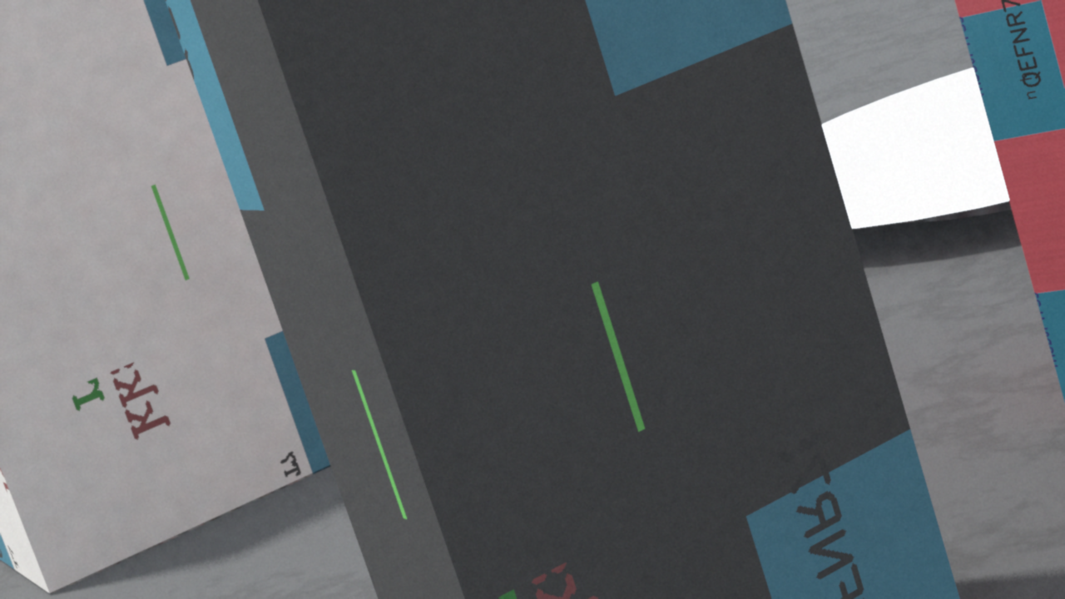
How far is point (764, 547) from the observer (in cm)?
38.9

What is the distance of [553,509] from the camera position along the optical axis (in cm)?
36.8

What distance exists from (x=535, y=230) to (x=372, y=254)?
0.03 meters

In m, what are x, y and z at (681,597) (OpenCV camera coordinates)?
(0.026, 0.053, 0.381)

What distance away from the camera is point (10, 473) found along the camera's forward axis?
62.2cm

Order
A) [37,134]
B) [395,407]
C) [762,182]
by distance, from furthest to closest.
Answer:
[37,134] → [762,182] → [395,407]

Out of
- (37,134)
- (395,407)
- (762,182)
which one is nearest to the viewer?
(395,407)

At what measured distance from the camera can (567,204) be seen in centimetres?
36.7

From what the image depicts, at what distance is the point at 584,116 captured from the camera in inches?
14.46

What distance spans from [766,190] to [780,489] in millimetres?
54

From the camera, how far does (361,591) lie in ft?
1.79

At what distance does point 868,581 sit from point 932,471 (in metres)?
0.10

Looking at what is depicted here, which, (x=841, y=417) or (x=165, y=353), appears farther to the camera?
(x=165, y=353)

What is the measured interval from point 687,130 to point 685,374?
0.04 meters

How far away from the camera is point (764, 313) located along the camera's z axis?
1.270 feet

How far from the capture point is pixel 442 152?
35.5 cm

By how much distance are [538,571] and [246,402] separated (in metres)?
0.30

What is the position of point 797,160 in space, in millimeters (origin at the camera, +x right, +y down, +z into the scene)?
(48, -25, 389)

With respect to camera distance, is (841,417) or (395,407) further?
(841,417)

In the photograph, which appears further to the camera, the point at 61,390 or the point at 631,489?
the point at 61,390

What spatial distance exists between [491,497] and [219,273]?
0.30 metres

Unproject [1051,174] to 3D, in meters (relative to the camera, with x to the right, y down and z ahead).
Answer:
(0.116, -0.028, 0.480)

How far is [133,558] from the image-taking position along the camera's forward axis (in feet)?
2.10
